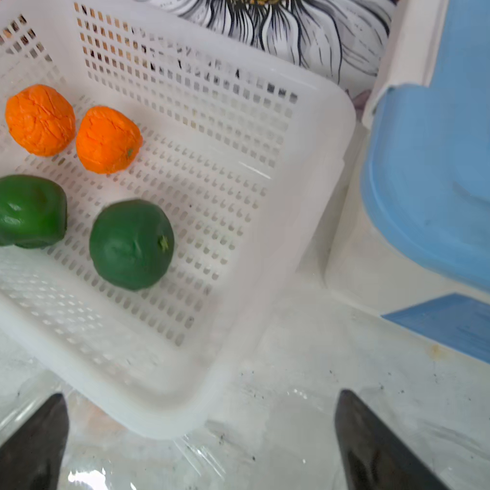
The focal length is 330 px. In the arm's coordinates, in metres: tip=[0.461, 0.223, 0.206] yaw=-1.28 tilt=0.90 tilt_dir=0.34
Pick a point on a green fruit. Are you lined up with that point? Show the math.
Green fruit: pixel (132, 240)
Where the gripper would land if lowered straight down: (213, 394)
Gap right in the picture ≈ -0.063 m
Gap up in the picture ≈ 0.098 m
Picture right, in the arm's axes = (cos(yaw), sin(yaw)) = (cos(-1.28), sin(-1.28)) = (0.287, -0.958)
Picture up, in the arm's axes = (-sin(yaw), cos(yaw)) = (0.958, 0.287)
Move = gap right · picture right + gap up · picture up = -0.063 · (0.287, -0.958) + 0.098 · (0.958, 0.287) = (0.076, 0.088) m
New position = tip + move = (0.461, 0.223) + (0.076, 0.088) = (0.537, 0.311) m
Length of the move = √(0.076² + 0.088²) = 0.116 m
Lined up (within 0.02 m)? 0.116 ≥ 0.02, so no
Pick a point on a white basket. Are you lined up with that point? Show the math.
White basket: pixel (244, 124)
Where the gripper would land if lowered straight down: (213, 394)
Gap right in the picture ≈ 0.032 m
Gap up in the picture ≈ 0.222 m
Picture right, in the arm's axes = (cos(yaw), sin(yaw)) = (cos(-1.28), sin(-1.28)) = (0.287, -0.958)
Picture up, in the arm's axes = (-sin(yaw), cos(yaw)) = (0.958, 0.287)
Move = gap right · picture right + gap up · picture up = 0.032 · (0.287, -0.958) + 0.222 · (0.958, 0.287) = (0.222, 0.033) m
New position = tip + move = (0.461, 0.223) + (0.222, 0.033) = (0.683, 0.256) m
Length of the move = √(0.222² + 0.033²) = 0.224 m
Lined up (within 0.02 m)? 0.224 ≥ 0.02, so no
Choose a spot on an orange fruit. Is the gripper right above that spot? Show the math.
Orange fruit: pixel (38, 109)
Where the gripper would land if lowered straight down: (213, 394)
Gap right in the picture ≈ -0.174 m
Gap up in the picture ≈ 0.237 m
Picture right, in the arm's axes = (cos(yaw), sin(yaw)) = (cos(-1.28), sin(-1.28)) = (0.287, -0.958)
Picture up, in the arm's axes = (-sin(yaw), cos(yaw)) = (0.958, 0.287)
Move = gap right · picture right + gap up · picture up = -0.174 · (0.287, -0.958) + 0.237 · (0.958, 0.287) = (0.177, 0.235) m
New position = tip + move = (0.461, 0.223) + (0.177, 0.235) = (0.638, 0.458) m
Length of the move = √(0.177² + 0.235²) = 0.294 m
Lined up (within 0.02 m)? 0.294 ≥ 0.02, so no
